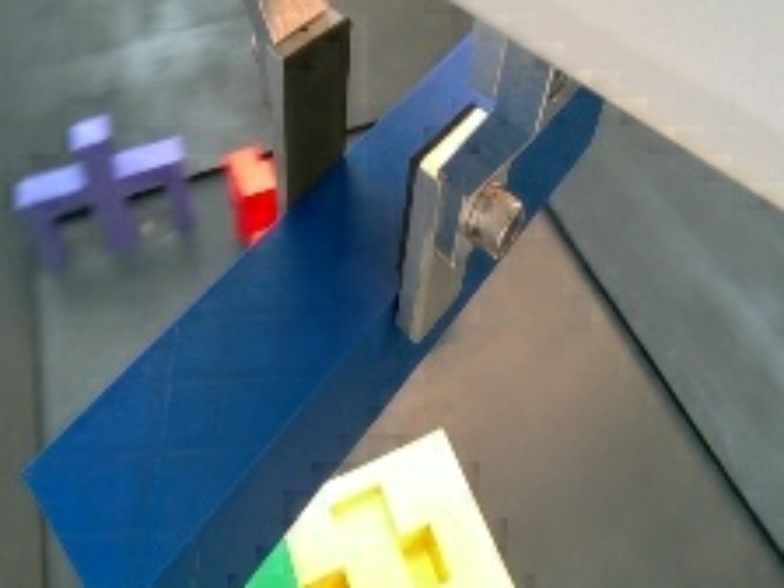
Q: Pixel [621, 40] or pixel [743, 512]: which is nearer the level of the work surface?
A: Pixel [743, 512].
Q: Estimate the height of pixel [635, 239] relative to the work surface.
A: 0.023 meters.
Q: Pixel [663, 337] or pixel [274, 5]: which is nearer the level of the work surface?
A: Pixel [663, 337].
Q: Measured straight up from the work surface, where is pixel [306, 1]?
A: 0.335 meters.
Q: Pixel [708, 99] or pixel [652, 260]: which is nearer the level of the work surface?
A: Pixel [652, 260].
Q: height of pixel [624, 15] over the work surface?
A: 0.378 meters.
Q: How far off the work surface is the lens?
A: 0.407 meters.
